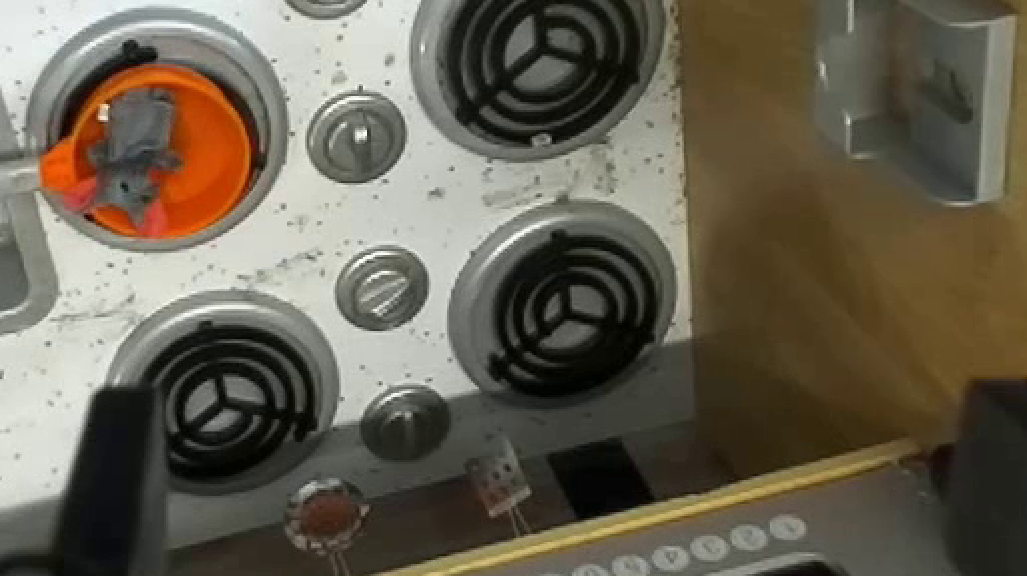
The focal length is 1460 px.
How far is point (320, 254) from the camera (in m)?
0.80
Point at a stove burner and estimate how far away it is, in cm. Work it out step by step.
Position in the image: (571, 309)
Endpoints: (490, 309), (657, 325)
Size in pixels = sqrt((657 - 490)**2 + (325 - 309)**2) = 168 px
True size ~ 10.1 cm
Distance from the camera = focal length * true size / size in pixels = 1460 * 10.1 / 168 = 87.8 cm
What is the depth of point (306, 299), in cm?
81.1
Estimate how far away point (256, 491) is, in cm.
85.3
